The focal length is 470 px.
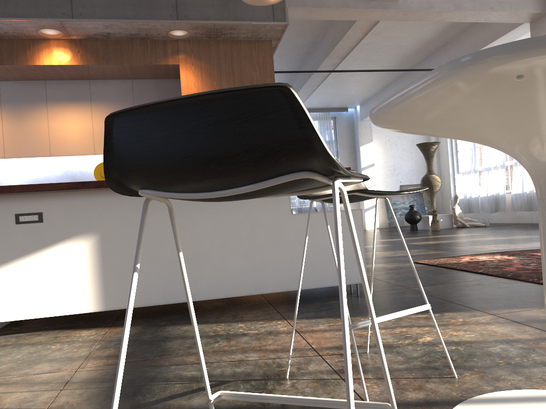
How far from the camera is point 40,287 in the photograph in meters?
3.04

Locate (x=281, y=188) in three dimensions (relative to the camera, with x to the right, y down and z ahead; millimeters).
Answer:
(-18, -40, 718)

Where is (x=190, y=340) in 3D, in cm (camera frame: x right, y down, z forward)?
(-57, 69, 261)

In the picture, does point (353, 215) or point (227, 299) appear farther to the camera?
point (227, 299)

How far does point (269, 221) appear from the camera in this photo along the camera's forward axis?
3.36 metres

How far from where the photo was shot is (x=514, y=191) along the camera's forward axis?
39.3 ft

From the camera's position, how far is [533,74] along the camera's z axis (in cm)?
93

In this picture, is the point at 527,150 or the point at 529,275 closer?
the point at 527,150

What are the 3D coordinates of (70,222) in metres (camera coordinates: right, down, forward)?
(-1.45, 0.05, 3.09)

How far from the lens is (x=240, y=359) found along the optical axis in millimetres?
2182

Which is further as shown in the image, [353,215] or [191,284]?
[353,215]

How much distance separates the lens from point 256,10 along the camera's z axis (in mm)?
5007

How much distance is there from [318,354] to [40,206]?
208cm

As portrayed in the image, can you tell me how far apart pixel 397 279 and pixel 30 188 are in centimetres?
298

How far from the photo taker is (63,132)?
5557 mm

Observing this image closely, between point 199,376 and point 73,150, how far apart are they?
4.45 m

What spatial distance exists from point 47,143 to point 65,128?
267 millimetres

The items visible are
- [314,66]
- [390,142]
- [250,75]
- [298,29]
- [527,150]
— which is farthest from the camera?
[390,142]

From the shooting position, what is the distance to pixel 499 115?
111cm

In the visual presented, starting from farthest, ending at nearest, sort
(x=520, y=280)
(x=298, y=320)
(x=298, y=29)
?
(x=298, y=29)
(x=520, y=280)
(x=298, y=320)

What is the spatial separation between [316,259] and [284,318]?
587 mm

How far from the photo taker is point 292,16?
6454 mm

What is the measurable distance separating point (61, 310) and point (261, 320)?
4.29 feet
